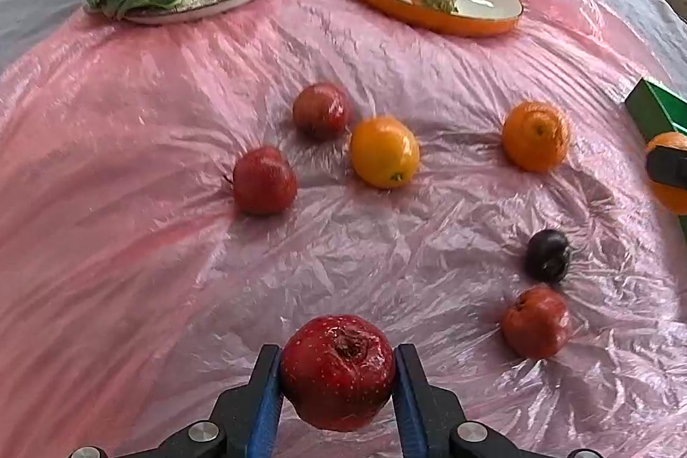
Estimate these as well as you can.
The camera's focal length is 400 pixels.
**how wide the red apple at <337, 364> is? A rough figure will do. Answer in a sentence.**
It's about 3 cm across.

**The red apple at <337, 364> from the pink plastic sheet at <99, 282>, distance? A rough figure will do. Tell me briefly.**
Estimated: 12 cm.

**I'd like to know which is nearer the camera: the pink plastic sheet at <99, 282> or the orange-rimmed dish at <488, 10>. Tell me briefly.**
The pink plastic sheet.

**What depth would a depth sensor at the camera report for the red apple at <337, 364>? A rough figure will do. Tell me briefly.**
Around 10 cm.

